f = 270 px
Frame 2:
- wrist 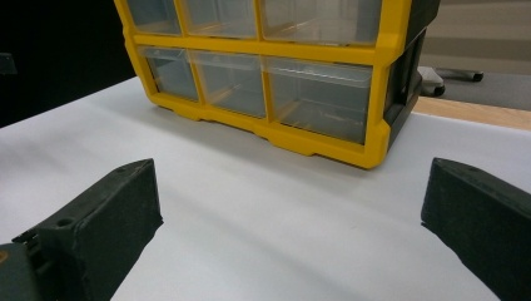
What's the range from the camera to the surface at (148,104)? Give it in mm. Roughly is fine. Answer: 489 mm
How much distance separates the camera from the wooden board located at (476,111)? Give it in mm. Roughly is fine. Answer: 357 mm
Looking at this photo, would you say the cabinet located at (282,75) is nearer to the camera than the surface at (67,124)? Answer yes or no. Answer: yes
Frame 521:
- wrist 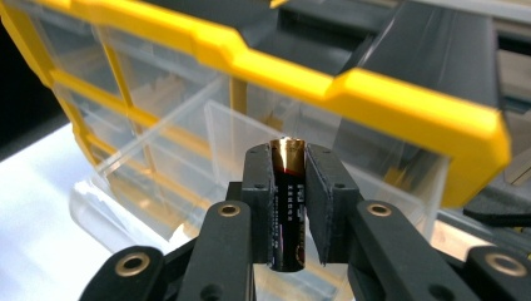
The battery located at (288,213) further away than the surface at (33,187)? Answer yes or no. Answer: no
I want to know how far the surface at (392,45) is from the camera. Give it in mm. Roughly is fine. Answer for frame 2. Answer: 196 mm
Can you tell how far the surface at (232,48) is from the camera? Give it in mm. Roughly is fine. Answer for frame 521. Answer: 144 mm
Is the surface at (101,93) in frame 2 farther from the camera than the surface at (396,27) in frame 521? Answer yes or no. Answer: yes
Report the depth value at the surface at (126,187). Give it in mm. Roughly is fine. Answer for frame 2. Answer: 74 mm
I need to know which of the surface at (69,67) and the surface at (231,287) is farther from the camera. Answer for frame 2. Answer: the surface at (69,67)
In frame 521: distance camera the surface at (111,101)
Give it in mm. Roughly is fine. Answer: 263 mm
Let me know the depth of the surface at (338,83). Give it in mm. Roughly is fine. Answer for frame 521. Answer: 125 mm
